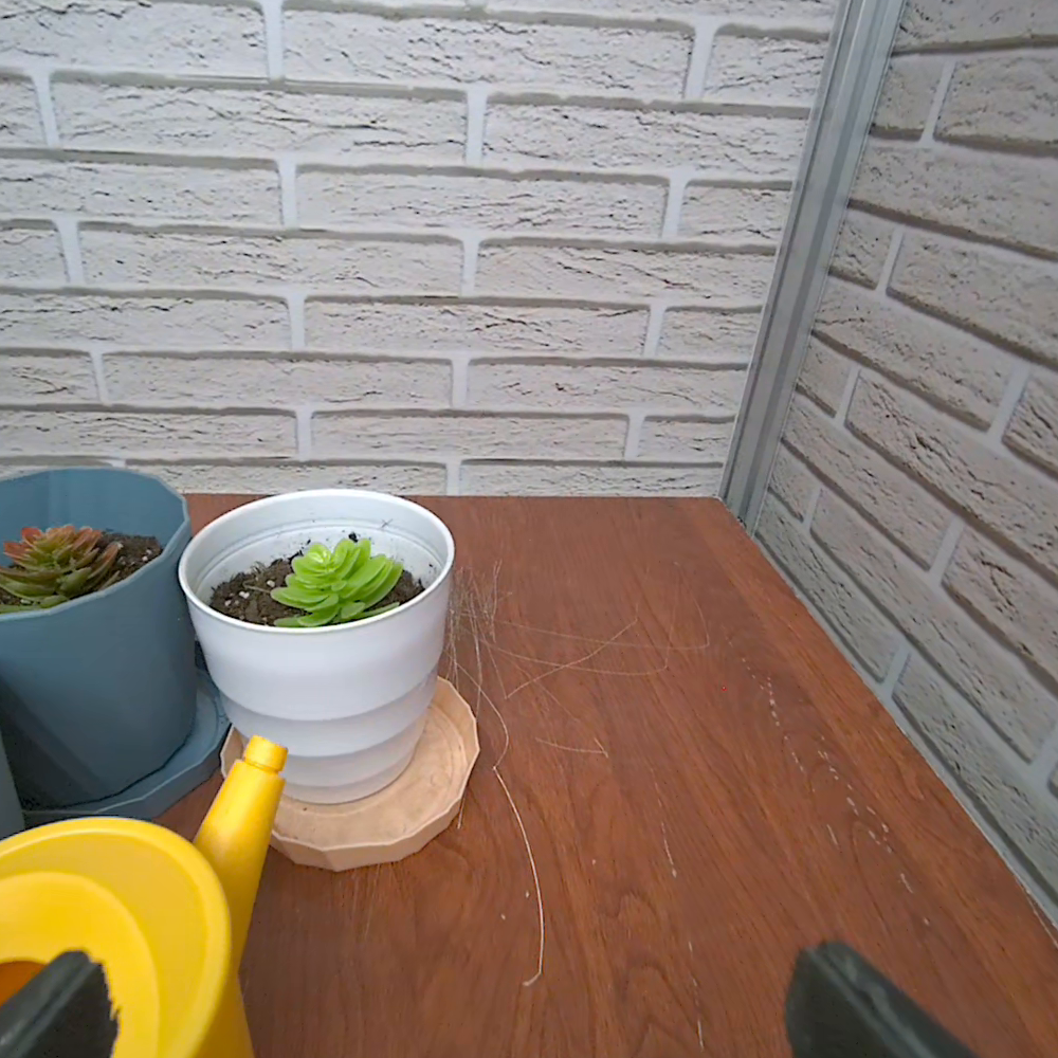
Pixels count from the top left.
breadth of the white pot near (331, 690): 10.9 cm
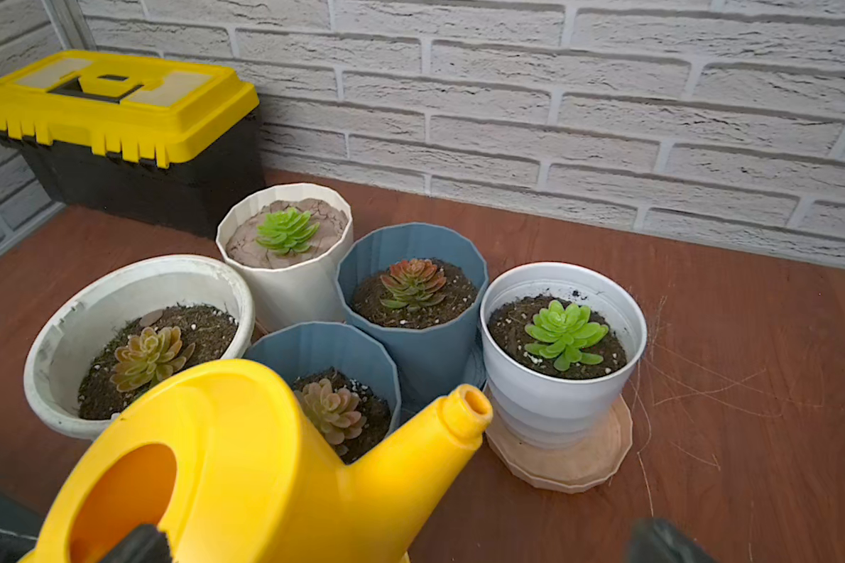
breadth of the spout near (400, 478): 3.0 cm
